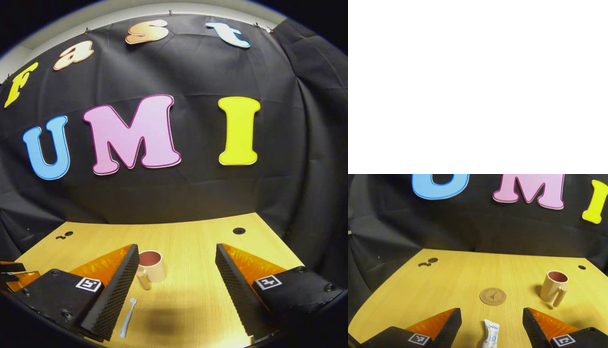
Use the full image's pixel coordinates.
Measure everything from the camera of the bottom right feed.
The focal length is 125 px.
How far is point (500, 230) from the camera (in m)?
0.608
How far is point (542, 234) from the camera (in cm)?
62.2
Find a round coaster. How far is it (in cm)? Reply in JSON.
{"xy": [493, 296], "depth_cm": 40.2}
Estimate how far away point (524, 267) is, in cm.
58.5
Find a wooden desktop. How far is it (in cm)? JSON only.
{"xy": [447, 283], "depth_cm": 43.7}
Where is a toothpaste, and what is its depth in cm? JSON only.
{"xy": [488, 343], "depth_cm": 21.6}
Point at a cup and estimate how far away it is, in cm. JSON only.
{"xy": [554, 287], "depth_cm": 35.5}
